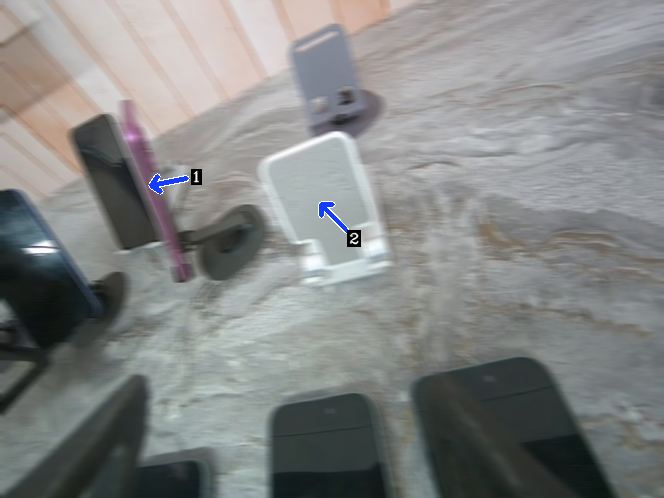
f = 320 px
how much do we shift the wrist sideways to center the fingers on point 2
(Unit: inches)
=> 1.1 right
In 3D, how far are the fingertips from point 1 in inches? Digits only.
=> 7.3
